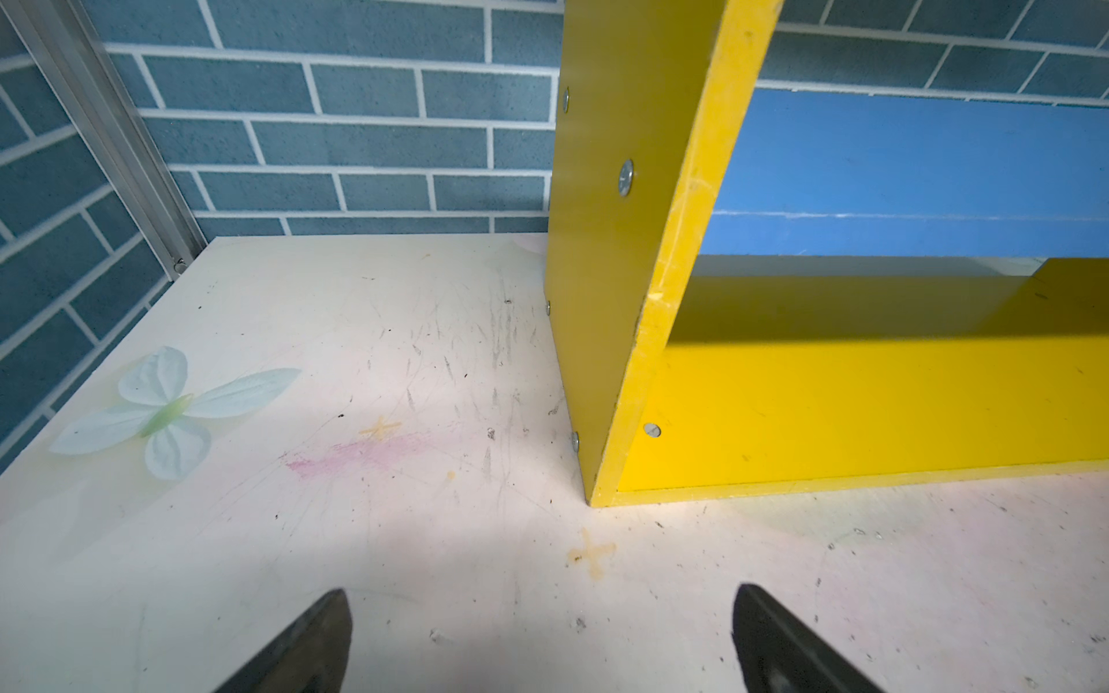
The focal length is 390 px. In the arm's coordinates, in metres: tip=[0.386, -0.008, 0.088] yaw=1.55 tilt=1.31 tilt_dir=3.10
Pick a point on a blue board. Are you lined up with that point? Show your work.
Blue board: at (852, 174)
Going straight down, the gripper lands: below the picture
Offset right in the picture ≈ 0.121 m
Offset up in the picture ≈ 0.125 m
Picture right, in the arm's axes = (cos(yaw), sin(yaw)) = (cos(1.55), sin(1.55)) = (0.021, 1.000)
Picture up, in the arm's axes = (-sin(yaw), cos(yaw)) = (-1.000, 0.021)
Move = offset right × picture right + offset up × picture up = 0.121 × (0.021, 1.000) + 0.125 × (-1.000, 0.021) = (-0.122, 0.124) m
New position = tip + move = (0.386, -0.008) + (-0.122, 0.124) = (0.264, 0.116) m
Length of the move = √((-0.122)² + 0.124²) = 0.174 m
Lined up (within 0.02 m)? 0.174 ≥ 0.02, so no
